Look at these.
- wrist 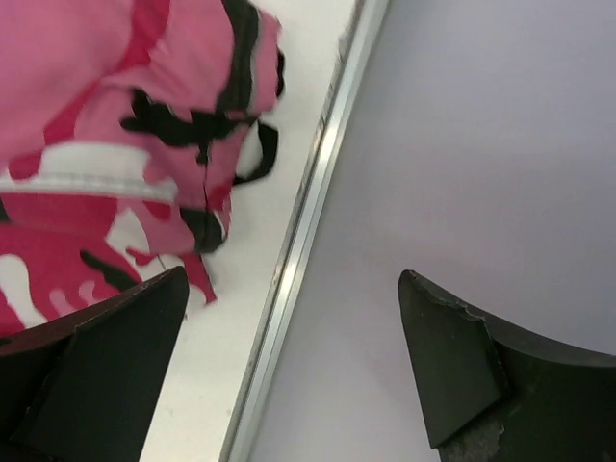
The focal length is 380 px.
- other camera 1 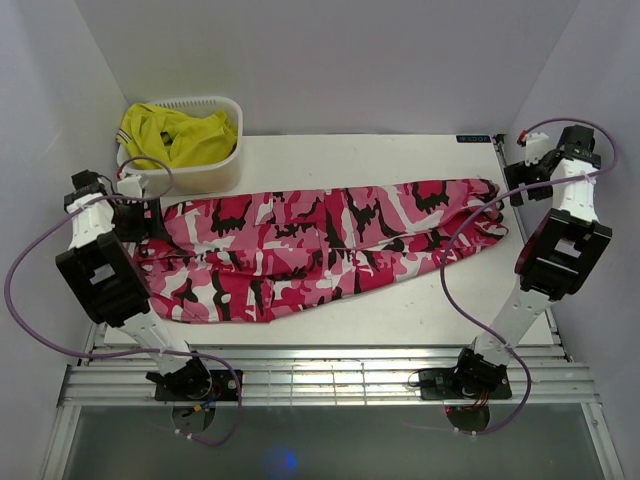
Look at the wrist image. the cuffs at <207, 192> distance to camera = 240mm
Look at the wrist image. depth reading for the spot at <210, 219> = 238mm
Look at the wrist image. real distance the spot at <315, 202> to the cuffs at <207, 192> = 90mm
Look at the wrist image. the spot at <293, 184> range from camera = 279mm
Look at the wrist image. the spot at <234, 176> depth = 258mm
